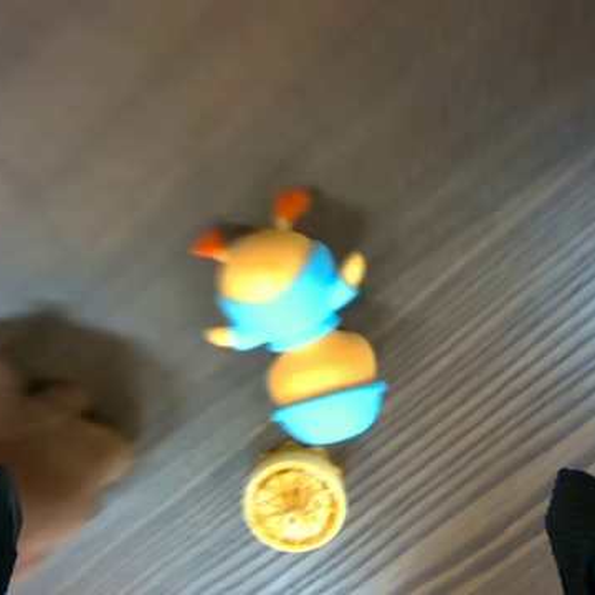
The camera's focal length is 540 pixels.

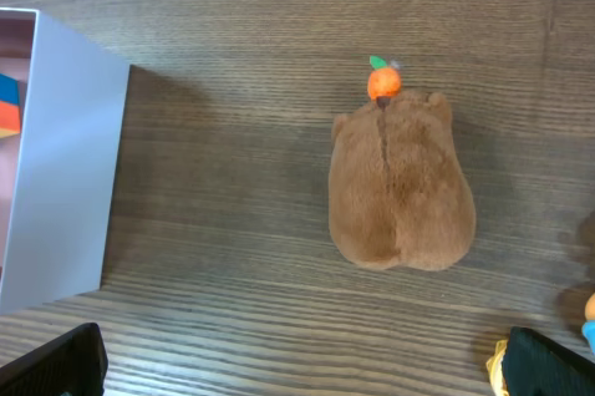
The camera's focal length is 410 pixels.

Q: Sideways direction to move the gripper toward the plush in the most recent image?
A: Right
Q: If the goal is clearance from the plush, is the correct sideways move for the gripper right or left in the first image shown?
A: Right
